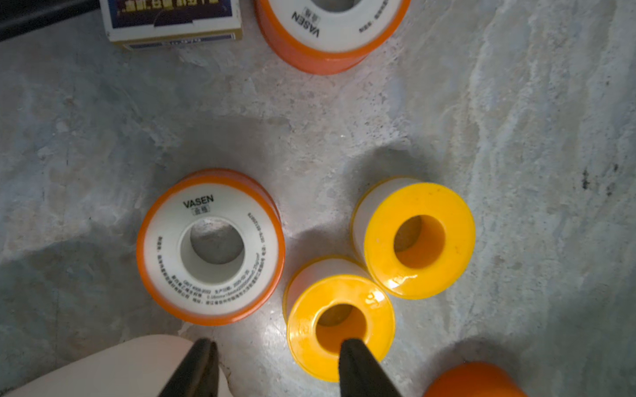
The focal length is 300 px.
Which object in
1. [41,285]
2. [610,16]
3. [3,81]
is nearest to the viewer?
[3,81]

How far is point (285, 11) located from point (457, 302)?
18.4 cm

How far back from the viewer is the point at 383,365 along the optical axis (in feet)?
0.658

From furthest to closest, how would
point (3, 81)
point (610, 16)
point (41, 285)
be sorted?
point (610, 16) > point (41, 285) > point (3, 81)

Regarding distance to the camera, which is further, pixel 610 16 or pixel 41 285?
pixel 610 16

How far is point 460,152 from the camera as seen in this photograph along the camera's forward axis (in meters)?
0.181

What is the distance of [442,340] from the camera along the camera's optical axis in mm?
203

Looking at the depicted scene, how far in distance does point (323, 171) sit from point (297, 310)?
71 mm

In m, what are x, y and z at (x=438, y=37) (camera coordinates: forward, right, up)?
(0.166, 0.064, 0.082)

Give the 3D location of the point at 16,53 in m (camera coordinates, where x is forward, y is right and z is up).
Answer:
(0.127, -0.153, 0.069)

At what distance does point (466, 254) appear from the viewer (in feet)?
0.549

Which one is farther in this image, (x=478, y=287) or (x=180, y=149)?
(x=478, y=287)

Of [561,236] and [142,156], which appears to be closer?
[142,156]

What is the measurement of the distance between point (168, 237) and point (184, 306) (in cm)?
3.4

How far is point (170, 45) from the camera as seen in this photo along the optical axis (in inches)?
5.62

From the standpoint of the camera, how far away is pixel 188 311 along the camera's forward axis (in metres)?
0.144

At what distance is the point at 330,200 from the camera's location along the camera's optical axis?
0.570 ft

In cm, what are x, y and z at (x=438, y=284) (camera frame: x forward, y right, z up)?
(16.8, 6.2, -4.2)

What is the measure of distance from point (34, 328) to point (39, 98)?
0.124 m

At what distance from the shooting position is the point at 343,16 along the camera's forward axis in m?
0.133

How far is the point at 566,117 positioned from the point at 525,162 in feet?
0.105

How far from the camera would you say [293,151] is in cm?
16.5
